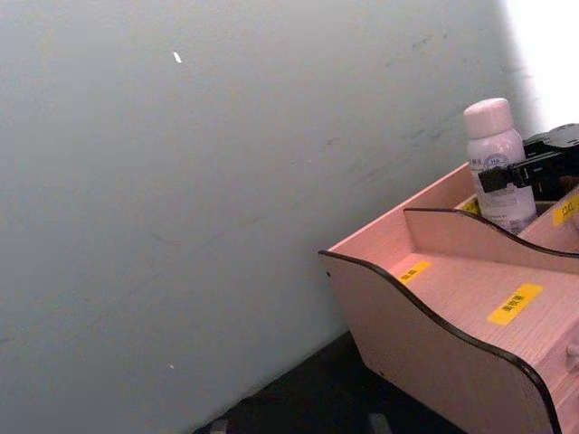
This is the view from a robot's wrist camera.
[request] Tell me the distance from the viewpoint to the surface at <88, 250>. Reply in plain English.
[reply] The surface at <88, 250> appears at a camera distance of 38.2cm.
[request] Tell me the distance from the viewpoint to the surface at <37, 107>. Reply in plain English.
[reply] The surface at <37, 107> appears at a camera distance of 35.2cm.
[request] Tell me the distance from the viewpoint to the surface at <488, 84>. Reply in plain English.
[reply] The surface at <488, 84> appears at a camera distance of 64.4cm.
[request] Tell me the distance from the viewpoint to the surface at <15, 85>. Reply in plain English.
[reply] The surface at <15, 85> appears at a camera distance of 34.4cm.
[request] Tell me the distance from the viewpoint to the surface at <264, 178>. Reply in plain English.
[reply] The surface at <264, 178> appears at a camera distance of 45.7cm.
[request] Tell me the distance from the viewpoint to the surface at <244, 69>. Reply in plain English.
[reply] The surface at <244, 69> appears at a camera distance of 43.5cm.
